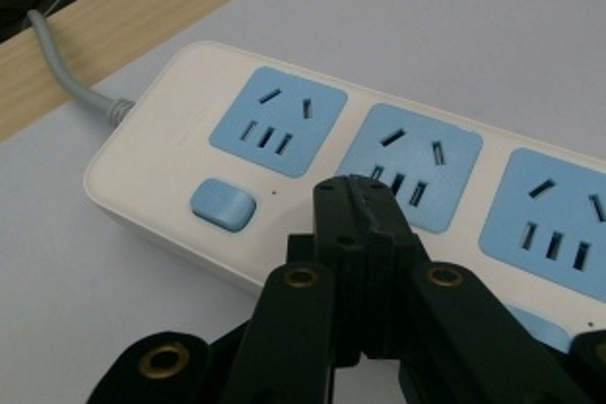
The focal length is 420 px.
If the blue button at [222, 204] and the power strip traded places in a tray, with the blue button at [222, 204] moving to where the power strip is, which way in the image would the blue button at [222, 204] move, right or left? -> right
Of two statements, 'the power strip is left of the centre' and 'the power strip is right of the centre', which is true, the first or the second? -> the second
